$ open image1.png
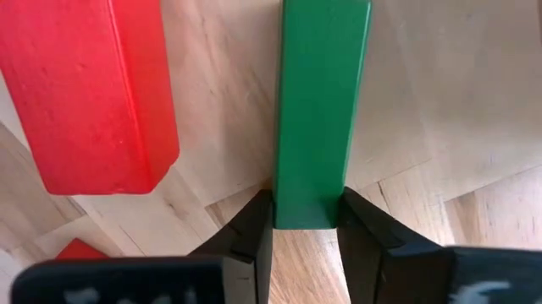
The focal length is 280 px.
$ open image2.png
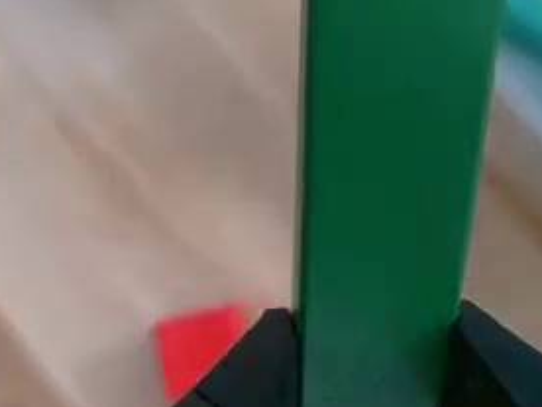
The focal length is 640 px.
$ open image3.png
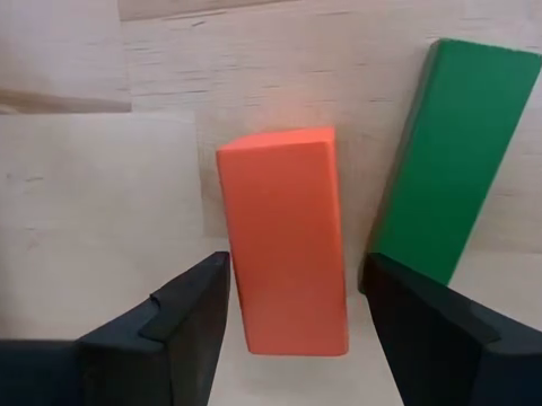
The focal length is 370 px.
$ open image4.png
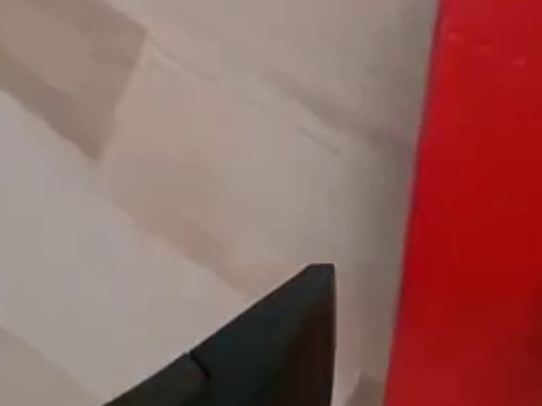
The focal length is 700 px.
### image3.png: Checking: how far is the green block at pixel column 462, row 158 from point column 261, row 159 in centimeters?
Best guess: 5.4 cm.

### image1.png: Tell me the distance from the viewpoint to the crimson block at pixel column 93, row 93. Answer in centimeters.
Around 6.1 cm.

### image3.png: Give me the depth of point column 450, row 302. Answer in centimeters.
That's 7.4 cm.

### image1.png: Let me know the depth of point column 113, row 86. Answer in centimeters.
Its depth is about 6.2 cm.

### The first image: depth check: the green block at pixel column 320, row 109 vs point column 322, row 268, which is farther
Point column 322, row 268, it's more distant.

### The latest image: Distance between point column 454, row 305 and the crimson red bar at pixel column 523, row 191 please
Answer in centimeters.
Looks like 2.2 cm.

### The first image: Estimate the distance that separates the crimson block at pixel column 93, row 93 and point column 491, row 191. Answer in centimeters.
It comes to 14.6 cm.

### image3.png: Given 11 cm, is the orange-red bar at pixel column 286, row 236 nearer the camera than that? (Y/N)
Y.

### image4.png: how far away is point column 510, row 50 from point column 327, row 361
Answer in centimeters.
Roughly 5.1 cm in a straight line.

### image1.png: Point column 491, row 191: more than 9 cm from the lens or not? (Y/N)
Y.

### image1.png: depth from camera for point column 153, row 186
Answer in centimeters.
Roughly 7.6 cm from the viewpoint.

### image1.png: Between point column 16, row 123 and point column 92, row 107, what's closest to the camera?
Looks like point column 92, row 107.

